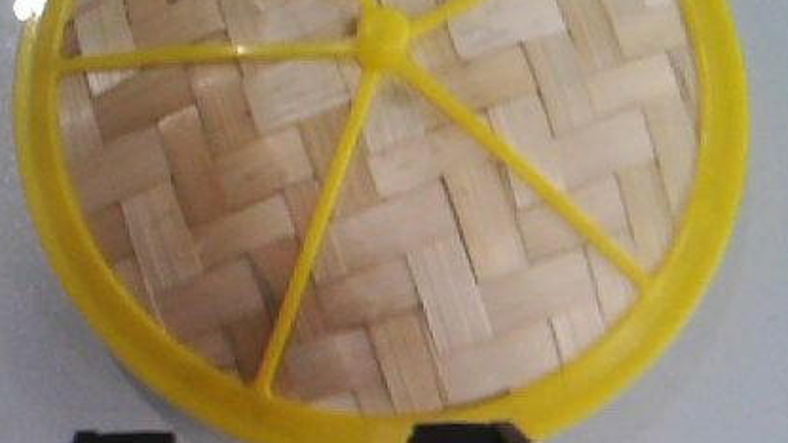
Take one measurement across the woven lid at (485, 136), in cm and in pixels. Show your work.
Real size: about 21.3 cm
Edge pixels: (21, 136), (743, 136)
Size in the image = 743 - 21 = 722 px
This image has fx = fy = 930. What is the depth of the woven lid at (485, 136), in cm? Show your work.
Distance from the camera = focal length * real size / size in the image = 930 * 21.3 / 722 = 27.4 cm
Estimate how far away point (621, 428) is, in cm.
27.5
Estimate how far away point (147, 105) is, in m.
0.272
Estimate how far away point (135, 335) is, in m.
0.265
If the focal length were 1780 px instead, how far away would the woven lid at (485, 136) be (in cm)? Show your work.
Distance from the camera = focal length * real size / size in the image = 1780 * 21.3 / 722 = 52.5 cm
